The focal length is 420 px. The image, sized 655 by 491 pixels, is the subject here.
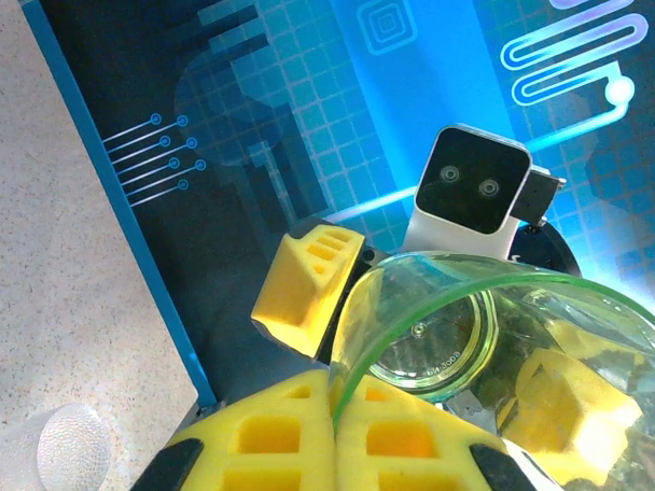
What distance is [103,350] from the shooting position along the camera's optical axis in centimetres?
49.7

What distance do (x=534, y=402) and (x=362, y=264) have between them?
10.2 cm

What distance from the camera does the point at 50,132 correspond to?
541mm

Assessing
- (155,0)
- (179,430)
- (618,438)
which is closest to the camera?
(618,438)

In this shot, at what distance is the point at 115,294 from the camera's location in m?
0.556

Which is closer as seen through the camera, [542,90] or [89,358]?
[89,358]

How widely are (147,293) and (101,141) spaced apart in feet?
0.852

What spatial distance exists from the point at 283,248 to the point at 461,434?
0.329 ft

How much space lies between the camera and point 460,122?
24.63 inches

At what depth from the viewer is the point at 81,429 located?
33.0 cm

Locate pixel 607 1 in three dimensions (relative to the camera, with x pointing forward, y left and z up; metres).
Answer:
(0.580, -0.393, 0.343)

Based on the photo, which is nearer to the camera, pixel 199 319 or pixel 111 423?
pixel 111 423

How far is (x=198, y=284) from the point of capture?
2.289 feet

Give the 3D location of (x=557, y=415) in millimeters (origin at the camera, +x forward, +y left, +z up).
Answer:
(118, -65, -48)

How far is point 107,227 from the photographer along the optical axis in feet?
1.930

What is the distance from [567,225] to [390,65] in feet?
1.197

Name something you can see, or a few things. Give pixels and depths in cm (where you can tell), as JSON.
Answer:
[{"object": "green cup", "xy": [501, 341], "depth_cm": 13.5}, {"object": "clear cup", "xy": [65, 453]}]

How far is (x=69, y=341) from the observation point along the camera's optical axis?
453mm
